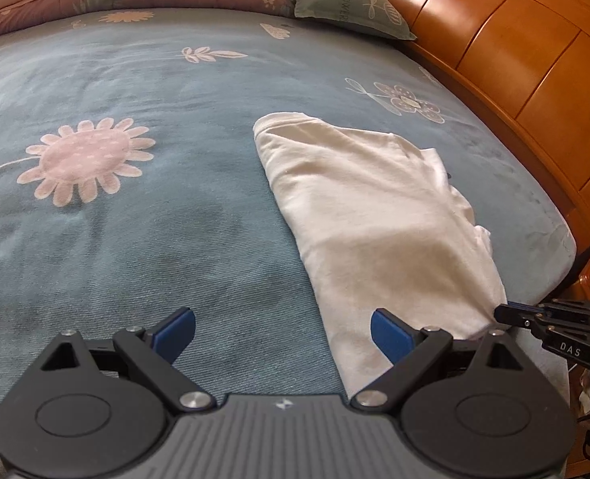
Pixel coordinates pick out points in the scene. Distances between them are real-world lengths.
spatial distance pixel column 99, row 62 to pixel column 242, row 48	26cm
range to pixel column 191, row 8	66cm
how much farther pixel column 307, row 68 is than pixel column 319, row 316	28cm
